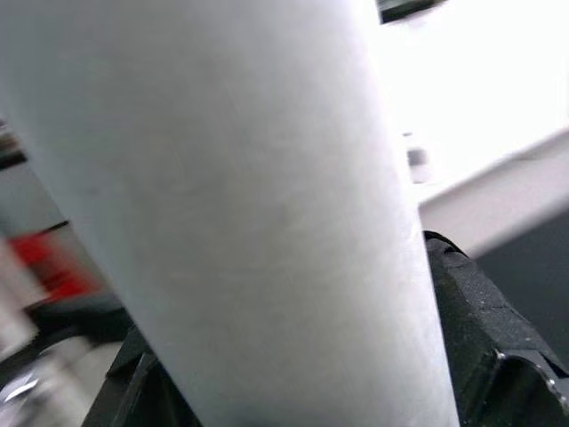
how far the spot at pixel (58, 31) from the spot at pixel (335, 285)
Measure in inches.
A string stretched from the spot at pixel (58, 31) to the spot at pixel (335, 285) would measure 1.7 inches.

please estimate depth for the spot at pixel (58, 31)
Measure in inches.
Looking through the camera, the spot at pixel (58, 31) is about 1.4 inches away.

Is the spot at pixel (335, 285) less than 4 inches out from the lens?
yes

What's the distance from my viewpoint to the spot at pixel (254, 166)? Measure in inches.
The z-distance from the camera to the spot at pixel (254, 166) is 1.6 inches.

